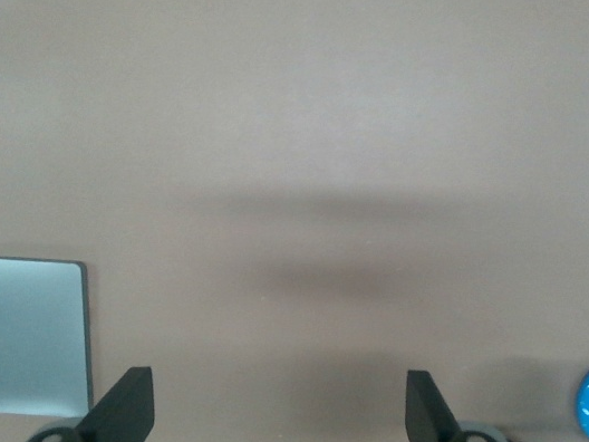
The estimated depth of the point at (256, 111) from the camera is 50.6 centimetres.
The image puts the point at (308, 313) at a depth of 53.8 centimetres.
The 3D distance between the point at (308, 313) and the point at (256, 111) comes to 25.3 centimetres.
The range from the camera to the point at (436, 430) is 11.2 centimetres.
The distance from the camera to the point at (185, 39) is 50.0 centimetres.
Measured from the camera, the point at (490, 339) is 52.3 centimetres away.
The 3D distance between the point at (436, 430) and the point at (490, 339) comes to 46.8 centimetres.
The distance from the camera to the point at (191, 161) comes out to 52.2 centimetres.
